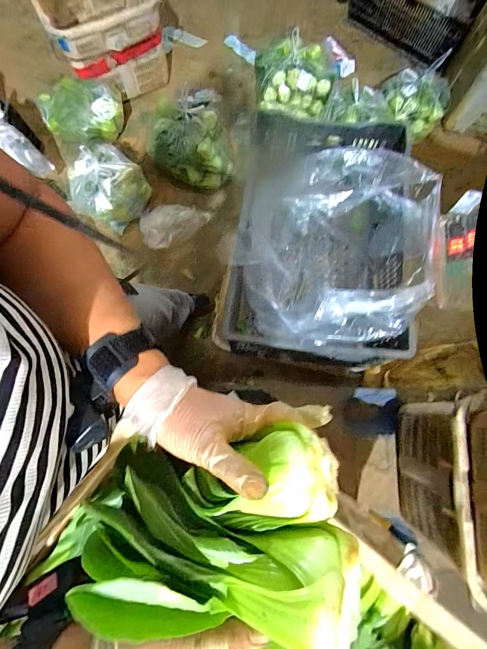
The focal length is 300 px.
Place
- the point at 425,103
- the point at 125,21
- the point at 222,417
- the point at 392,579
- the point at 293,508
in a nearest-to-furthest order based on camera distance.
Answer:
the point at 293,508
the point at 222,417
the point at 392,579
the point at 125,21
the point at 425,103

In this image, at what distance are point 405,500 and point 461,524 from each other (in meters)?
0.305

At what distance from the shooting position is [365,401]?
1.096 metres

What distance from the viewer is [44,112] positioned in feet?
4.250

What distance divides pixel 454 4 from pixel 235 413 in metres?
2.380

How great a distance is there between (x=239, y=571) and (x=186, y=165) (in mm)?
1371

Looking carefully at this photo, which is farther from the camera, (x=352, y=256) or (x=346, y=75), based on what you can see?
(x=346, y=75)

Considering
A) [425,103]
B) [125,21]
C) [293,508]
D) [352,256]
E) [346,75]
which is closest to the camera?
[293,508]

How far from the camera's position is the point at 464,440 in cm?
71.7

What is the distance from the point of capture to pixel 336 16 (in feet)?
5.341

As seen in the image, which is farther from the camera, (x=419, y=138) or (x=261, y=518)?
(x=419, y=138)

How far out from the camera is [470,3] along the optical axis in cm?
136.6

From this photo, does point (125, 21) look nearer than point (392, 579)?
No

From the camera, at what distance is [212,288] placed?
1.245m

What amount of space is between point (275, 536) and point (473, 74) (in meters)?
1.962

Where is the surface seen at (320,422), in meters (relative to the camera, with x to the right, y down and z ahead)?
(0.062, 0.078, 0.238)

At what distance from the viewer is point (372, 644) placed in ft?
1.339

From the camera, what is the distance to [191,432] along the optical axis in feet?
0.698

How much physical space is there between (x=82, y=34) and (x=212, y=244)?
0.945 m

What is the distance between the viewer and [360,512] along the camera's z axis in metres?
0.672

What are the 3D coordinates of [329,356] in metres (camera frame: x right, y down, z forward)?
(0.203, 0.077, 0.707)

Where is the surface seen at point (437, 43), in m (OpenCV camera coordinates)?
(0.948, -1.379, 1.459)

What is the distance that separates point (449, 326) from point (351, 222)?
1.938 ft
